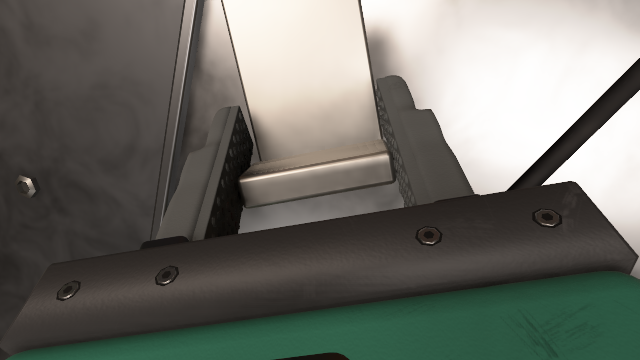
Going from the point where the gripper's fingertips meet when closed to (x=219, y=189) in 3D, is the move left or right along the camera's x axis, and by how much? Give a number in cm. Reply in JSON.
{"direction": "left", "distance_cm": 2.7}

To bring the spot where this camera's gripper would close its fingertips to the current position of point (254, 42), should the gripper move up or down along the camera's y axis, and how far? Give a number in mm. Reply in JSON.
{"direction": "up", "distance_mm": 28}

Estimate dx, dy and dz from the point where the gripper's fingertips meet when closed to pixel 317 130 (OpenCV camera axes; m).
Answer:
(0.002, 0.007, 0.004)

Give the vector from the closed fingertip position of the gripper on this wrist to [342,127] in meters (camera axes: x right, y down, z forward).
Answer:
(0.013, 0.005, 0.003)

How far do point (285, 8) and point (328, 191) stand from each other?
0.08m

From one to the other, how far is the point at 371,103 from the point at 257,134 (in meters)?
0.05

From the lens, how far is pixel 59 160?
40.4 centimetres

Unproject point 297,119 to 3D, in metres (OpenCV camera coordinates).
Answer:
(-0.009, -0.025, 0.166)

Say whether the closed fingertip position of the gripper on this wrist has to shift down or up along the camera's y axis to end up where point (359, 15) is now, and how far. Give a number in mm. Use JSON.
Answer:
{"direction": "up", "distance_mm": 36}

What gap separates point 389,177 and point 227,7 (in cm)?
9.3

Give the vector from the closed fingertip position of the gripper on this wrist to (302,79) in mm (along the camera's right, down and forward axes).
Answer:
(-4, -14, -1)

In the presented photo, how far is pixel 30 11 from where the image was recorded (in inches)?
14.31

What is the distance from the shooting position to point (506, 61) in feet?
0.91

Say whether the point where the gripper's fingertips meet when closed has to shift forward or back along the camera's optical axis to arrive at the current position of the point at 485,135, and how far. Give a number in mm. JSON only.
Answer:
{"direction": "forward", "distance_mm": 132}

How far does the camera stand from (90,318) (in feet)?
0.24

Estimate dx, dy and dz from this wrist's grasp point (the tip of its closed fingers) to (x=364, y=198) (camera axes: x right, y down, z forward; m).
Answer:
(0.040, 0.043, 0.165)

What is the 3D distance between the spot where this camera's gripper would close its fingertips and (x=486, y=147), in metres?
0.18

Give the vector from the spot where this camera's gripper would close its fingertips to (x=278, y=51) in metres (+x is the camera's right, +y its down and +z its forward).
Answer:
(-0.013, -0.024, -0.003)

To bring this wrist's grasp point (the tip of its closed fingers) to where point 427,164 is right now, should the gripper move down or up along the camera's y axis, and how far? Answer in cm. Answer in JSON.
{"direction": "down", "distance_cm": 2.3}

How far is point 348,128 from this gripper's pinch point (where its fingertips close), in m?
0.02
